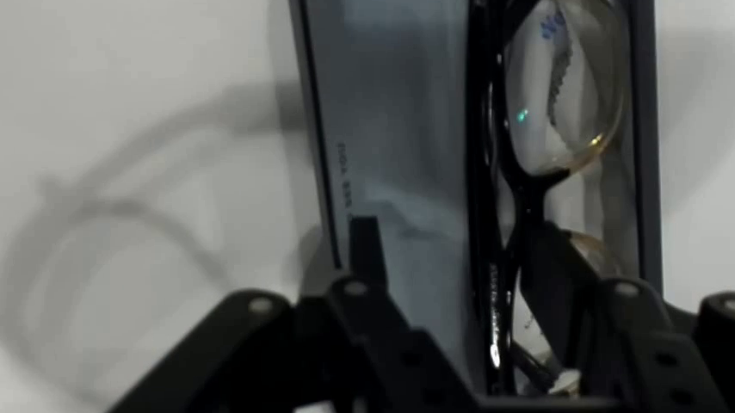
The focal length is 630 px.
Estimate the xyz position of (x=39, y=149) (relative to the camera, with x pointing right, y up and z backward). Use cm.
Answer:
(-9.9, 1.7, -18.4)

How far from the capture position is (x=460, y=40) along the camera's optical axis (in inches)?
7.17

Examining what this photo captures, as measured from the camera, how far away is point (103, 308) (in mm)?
198

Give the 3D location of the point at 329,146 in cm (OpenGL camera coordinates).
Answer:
(-1.1, 1.7, -18.3)

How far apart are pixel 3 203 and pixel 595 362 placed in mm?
169

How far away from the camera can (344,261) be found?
0.189 m

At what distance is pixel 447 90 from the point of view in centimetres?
18.5

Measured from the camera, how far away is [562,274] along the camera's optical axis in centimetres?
14.2

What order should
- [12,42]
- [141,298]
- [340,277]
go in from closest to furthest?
[340,277] < [12,42] < [141,298]

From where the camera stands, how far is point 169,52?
181 mm

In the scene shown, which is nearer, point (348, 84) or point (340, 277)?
point (340, 277)

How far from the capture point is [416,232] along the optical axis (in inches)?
7.62

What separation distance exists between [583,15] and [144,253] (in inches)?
5.80

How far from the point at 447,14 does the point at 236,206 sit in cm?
8.5

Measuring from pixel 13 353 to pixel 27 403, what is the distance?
18mm

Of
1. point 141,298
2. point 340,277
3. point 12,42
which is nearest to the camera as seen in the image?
point 340,277

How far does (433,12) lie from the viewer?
180 millimetres

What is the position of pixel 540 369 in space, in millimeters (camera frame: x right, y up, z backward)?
(53, -50, -199)

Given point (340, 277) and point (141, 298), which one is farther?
point (141, 298)

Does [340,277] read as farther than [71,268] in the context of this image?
No

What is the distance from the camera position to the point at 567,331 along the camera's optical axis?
0.459 ft

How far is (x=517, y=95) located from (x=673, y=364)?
0.100 metres

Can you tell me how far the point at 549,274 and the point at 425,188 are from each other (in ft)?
0.171
